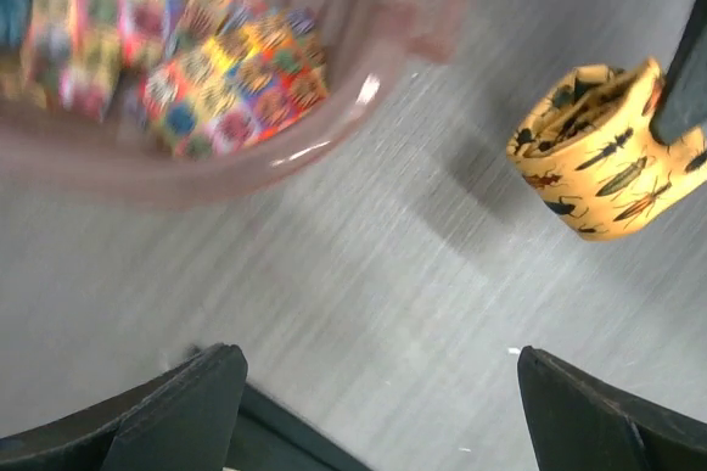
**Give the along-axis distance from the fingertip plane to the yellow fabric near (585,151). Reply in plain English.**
The yellow fabric near (585,151): 12 cm.

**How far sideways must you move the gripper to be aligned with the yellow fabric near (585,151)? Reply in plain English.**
10 cm to the right.

